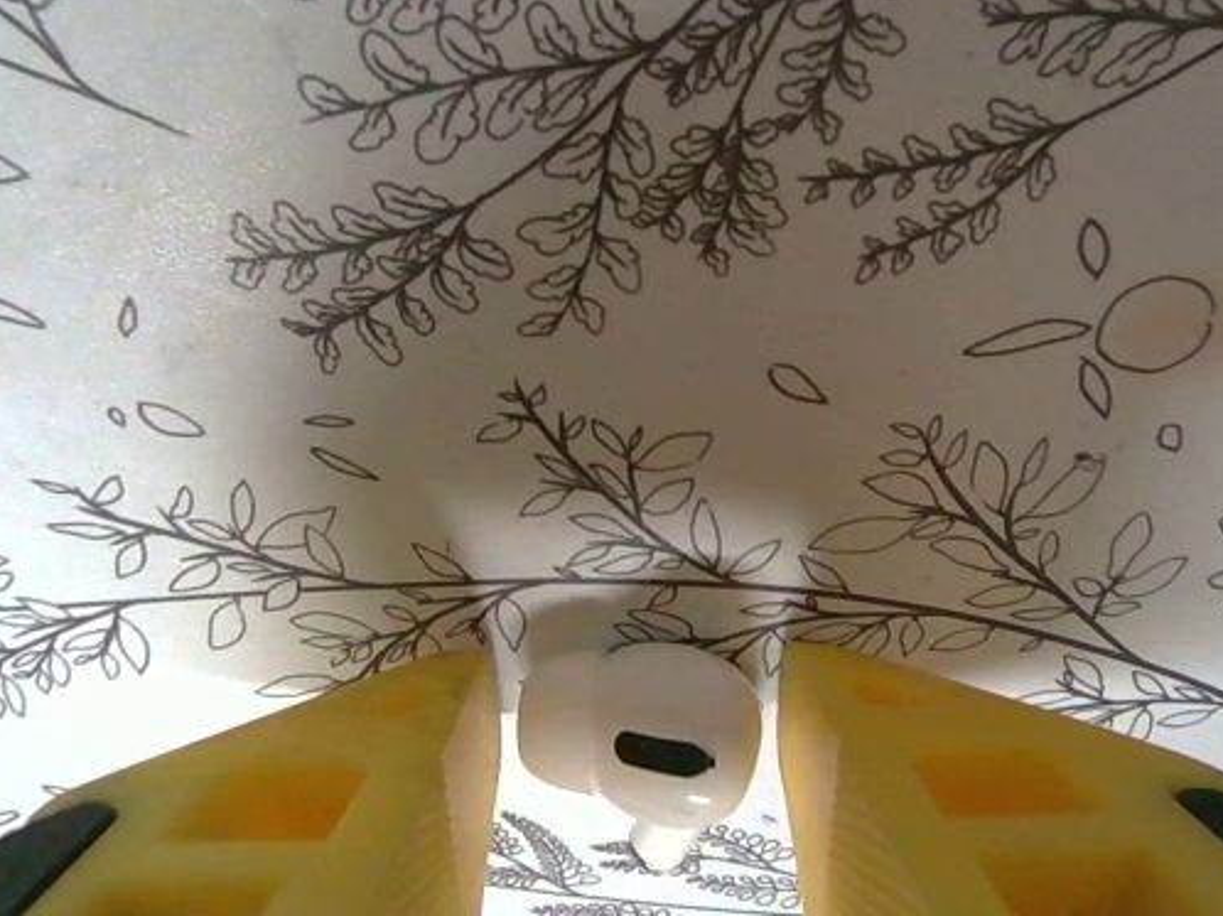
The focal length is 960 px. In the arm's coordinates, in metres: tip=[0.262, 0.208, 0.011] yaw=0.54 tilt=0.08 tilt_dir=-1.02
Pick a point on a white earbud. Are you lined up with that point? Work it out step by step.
White earbud: at (637, 733)
Going straight down, the gripper lands at: (640, 691)
Error right in the picture: about -0.001 m
Error up in the picture: about 0.003 m
Picture right, in the arm's axes = (cos(yaw), sin(yaw)) = (cos(0.54), sin(0.54)) = (0.858, 0.514)
Picture up, in the arm's axes = (-sin(yaw), cos(yaw)) = (-0.514, 0.858)
Move = error right * picture right + error up * picture up = -0.001 * (0.858, 0.514) + 0.003 * (-0.514, 0.858) = (-0.002, 0.002) m
Target = tip + move = (0.262, 0.208) + (-0.002, 0.002) = (0.260, 0.210) m
Length of the move = sqrt((-0.002)^2 + 0.002^2) = 0.003 m
Lined up (within 0.02 m)? 0.003 < 0.02, so yes
